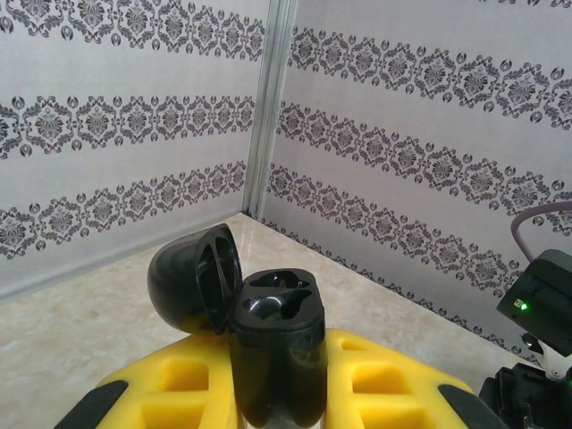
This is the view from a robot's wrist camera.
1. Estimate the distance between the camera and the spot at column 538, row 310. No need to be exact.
Maybe 279 millimetres.
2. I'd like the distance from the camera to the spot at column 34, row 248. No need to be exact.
Its depth is about 470 millimetres.
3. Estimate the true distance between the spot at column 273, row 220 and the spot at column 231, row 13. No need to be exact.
Best guess: 418 millimetres.
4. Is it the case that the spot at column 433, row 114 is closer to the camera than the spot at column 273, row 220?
Yes
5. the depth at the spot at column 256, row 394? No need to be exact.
Its depth is about 67 millimetres.
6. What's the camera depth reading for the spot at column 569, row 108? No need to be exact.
I'd estimate 447 millimetres.
